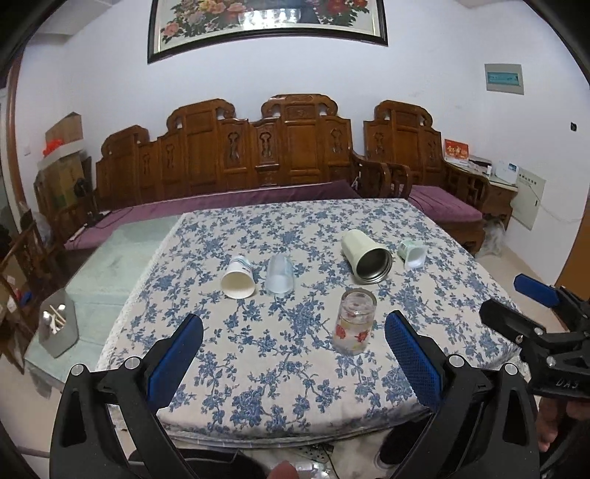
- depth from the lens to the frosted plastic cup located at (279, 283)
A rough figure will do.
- 0.46 m
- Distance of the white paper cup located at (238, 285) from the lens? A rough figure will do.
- 0.45 m
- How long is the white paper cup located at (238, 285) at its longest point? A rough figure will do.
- 0.10 m
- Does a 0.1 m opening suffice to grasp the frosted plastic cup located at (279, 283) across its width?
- Yes
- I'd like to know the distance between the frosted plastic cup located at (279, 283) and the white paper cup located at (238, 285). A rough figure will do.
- 0.08 m
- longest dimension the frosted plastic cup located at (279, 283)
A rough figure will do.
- 0.09 m
